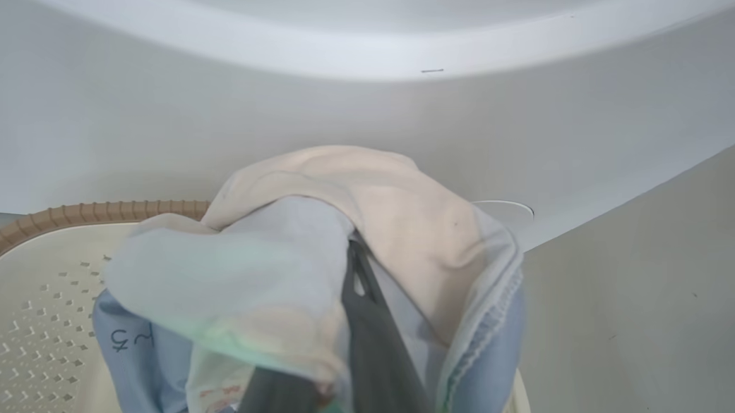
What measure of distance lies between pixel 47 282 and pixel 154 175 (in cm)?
8.5

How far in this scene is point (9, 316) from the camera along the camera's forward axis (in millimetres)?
173

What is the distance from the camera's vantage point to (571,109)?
181 mm

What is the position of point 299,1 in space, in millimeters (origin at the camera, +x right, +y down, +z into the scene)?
(-27, -81, 132)

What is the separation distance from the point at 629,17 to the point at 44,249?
298 mm

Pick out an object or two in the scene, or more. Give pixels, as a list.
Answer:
- clothes [402, 212]

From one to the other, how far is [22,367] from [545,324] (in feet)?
1.44

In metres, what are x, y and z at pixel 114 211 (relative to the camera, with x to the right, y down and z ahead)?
(-0.139, 0.003, 0.181)

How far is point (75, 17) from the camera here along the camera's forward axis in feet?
0.37

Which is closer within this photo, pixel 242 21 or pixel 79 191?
pixel 242 21

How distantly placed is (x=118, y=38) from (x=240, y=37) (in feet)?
0.15

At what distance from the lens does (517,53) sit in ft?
0.49

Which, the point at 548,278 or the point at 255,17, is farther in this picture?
the point at 548,278

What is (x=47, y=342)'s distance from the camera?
0.664 ft

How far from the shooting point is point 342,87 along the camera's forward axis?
15.6 centimetres

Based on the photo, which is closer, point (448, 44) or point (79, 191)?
point (448, 44)

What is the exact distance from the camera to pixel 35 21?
4.37 inches

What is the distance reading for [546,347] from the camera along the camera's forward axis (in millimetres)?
375
